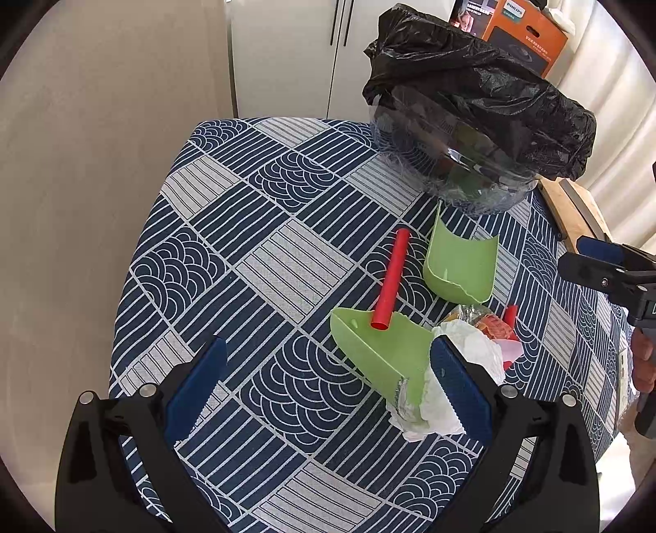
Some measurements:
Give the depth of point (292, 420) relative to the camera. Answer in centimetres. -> I'd estimate 15.8 centimetres.
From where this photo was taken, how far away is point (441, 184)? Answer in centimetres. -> It's about 23.4 centimetres away.
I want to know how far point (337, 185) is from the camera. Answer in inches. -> Estimated at 10.1 inches.
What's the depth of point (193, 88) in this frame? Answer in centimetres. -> Point (193, 88) sits about 56.8 centimetres away.
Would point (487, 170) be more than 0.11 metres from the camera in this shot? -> Yep
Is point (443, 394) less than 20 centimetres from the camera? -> Yep
